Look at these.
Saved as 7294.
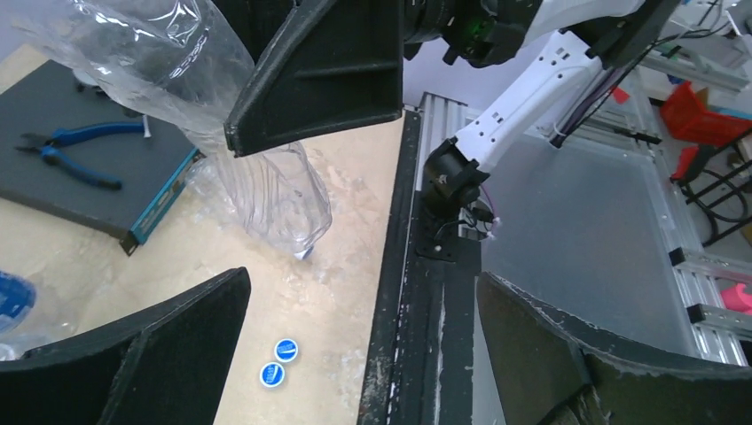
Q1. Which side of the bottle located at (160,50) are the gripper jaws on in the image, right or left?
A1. right

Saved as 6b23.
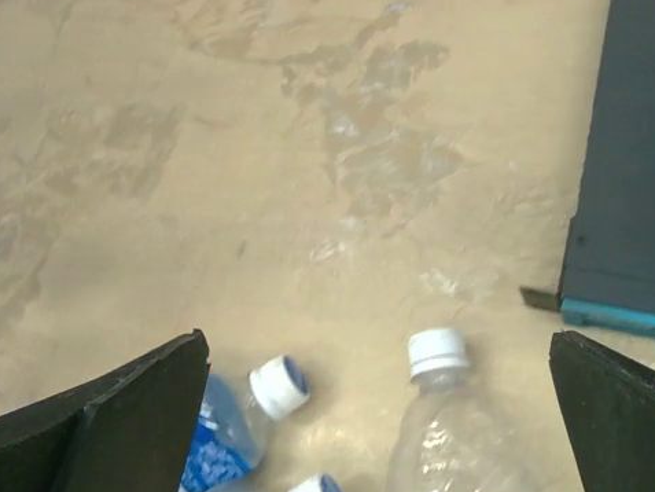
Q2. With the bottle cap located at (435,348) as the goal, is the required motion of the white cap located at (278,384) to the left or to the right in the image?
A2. right

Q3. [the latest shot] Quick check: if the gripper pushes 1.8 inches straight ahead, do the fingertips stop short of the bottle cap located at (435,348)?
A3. Yes

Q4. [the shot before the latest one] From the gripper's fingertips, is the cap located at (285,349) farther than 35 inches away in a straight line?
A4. No

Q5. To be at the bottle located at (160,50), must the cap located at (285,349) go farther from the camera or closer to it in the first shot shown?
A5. closer

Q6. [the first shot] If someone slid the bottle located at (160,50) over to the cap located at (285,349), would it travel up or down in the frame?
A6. down

